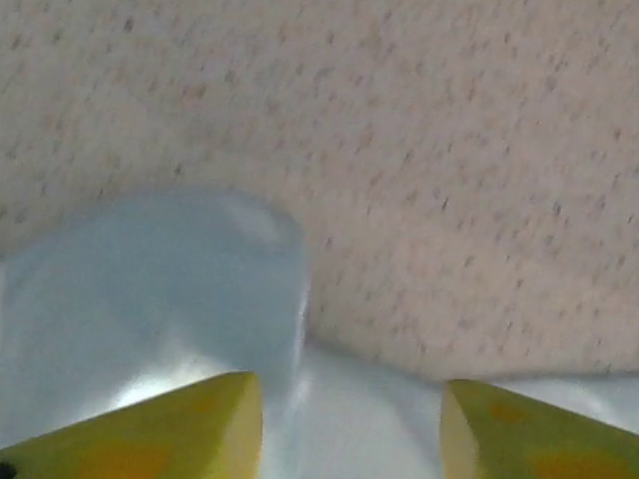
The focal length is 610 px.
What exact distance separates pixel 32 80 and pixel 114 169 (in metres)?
0.05

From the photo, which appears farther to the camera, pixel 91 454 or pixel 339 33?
pixel 339 33

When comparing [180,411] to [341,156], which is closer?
[180,411]

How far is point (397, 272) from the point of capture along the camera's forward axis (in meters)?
0.25

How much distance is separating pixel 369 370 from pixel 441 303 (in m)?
0.04

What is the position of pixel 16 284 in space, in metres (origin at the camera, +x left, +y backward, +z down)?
(0.111, -0.227, 0.016)

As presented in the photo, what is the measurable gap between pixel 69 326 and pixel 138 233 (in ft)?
0.14

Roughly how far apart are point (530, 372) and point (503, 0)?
0.525ft

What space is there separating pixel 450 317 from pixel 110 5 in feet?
0.60

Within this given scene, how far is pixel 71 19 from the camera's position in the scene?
234mm

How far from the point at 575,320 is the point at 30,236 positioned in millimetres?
219

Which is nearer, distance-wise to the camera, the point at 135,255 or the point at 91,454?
the point at 91,454

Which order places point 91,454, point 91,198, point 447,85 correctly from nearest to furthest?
point 91,454 < point 91,198 < point 447,85

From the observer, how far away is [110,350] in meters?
0.23

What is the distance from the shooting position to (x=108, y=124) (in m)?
0.23

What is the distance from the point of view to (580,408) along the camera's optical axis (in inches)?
9.95

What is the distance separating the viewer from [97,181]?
232mm

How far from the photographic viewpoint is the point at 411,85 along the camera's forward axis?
0.25 m

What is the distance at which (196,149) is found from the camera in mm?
238

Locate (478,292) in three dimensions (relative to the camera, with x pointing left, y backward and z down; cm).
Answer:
(-6.5, -25.0, 2.2)

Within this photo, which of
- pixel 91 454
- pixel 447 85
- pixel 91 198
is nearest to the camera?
pixel 91 454

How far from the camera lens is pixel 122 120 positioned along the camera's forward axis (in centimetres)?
23.5

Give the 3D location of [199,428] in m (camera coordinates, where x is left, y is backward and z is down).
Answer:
(0.014, -0.076, 0.023)
